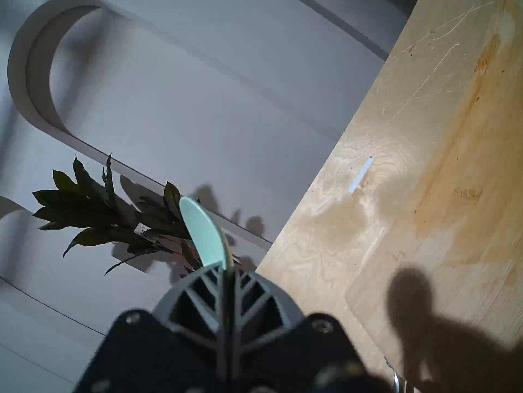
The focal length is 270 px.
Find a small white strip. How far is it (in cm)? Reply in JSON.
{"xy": [356, 182], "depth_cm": 28.7}
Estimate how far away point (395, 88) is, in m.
0.30
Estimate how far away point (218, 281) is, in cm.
10.0
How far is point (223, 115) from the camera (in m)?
1.61
